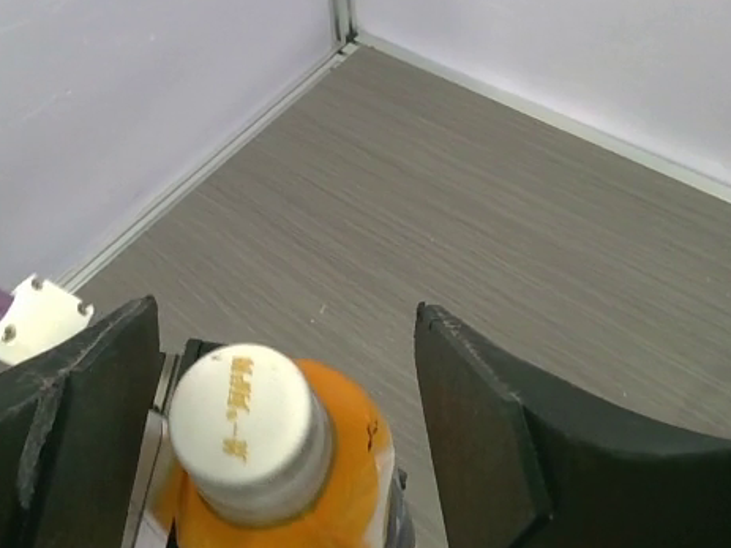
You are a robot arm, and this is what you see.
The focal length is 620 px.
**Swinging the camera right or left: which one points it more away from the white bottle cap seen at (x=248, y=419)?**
right

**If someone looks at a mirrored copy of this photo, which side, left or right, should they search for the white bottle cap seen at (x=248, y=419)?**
right

